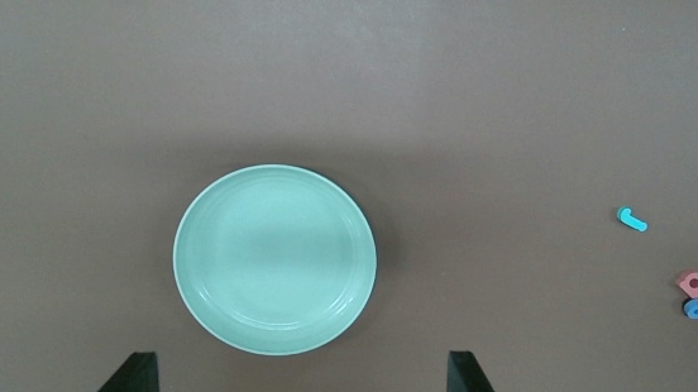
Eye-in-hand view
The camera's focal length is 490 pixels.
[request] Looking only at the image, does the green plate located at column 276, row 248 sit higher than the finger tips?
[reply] Yes.
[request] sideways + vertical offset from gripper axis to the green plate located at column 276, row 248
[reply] It's 5.0 centimetres to the left and 3.9 centimetres down in the gripper's frame.
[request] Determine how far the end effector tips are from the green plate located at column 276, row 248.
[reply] 33.8 centimetres in a straight line.
